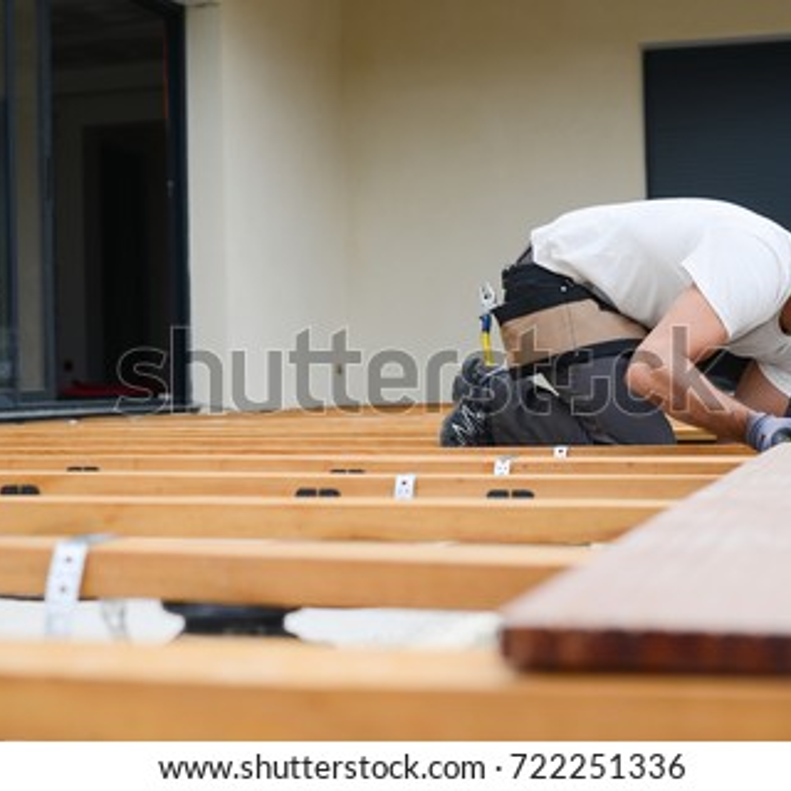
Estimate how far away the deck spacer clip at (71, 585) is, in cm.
114.9
